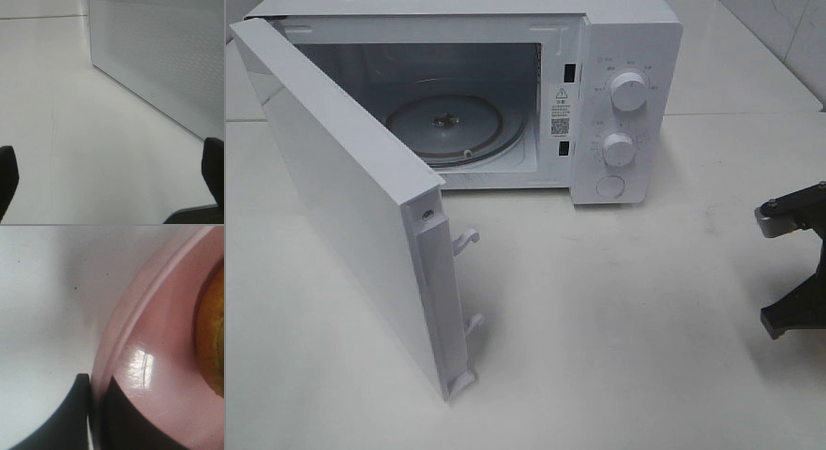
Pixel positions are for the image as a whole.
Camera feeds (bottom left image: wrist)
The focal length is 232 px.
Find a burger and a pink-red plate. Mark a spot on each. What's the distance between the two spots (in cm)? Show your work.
Burger: pixel (221, 330), depth ≈ 11.9 cm
Pink-red plate: pixel (162, 366), depth ≈ 12.9 cm
Gap across the image ≈ 3.3 cm
Depth gap = 12.9 − 11.9 = 1.0 cm
Straight-line distance = √(gap across the image² + depth gap²) = √(3.3² + 1.0²) = 3.4 cm
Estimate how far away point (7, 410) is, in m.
0.161
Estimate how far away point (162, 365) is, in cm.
12.9
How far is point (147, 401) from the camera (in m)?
0.132
